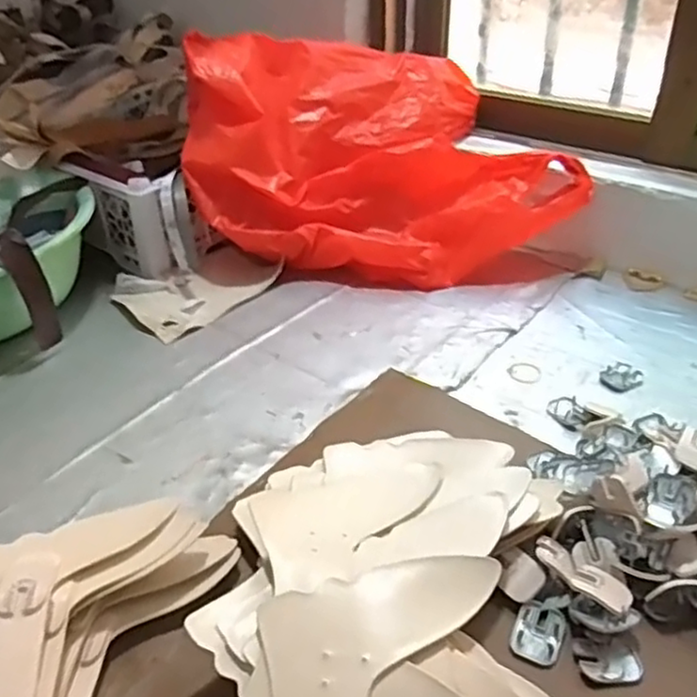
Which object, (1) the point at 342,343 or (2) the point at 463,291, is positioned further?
(2) the point at 463,291

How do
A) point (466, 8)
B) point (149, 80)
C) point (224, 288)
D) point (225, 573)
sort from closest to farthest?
point (225, 573), point (224, 288), point (466, 8), point (149, 80)

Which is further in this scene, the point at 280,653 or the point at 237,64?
the point at 237,64

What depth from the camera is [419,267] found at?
82.0 centimetres

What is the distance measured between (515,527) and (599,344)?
0.326 meters

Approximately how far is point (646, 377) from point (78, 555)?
540 mm

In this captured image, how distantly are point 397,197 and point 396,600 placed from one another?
57.5 centimetres

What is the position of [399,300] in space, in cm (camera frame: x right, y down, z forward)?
(6.0, -5.7, 81.3)

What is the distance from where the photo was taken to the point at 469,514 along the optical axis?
1.551 ft

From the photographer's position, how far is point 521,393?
26.34 inches

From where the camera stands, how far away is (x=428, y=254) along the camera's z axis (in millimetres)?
816

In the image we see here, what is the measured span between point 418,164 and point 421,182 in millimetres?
26

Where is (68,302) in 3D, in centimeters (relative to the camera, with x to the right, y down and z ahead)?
(-33.0, -5.4, 80.7)

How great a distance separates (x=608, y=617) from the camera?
0.444 m

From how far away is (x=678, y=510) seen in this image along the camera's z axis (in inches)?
18.76

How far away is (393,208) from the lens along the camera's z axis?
0.876m

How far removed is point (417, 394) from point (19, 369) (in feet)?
1.370

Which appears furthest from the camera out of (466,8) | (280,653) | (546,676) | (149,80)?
(149,80)

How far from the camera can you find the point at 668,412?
0.648 meters

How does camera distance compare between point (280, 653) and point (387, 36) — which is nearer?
point (280, 653)

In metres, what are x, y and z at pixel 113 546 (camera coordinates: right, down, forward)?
(-0.158, 0.133, 0.461)

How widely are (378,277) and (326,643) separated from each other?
51.4cm

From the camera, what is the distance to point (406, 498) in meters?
0.489
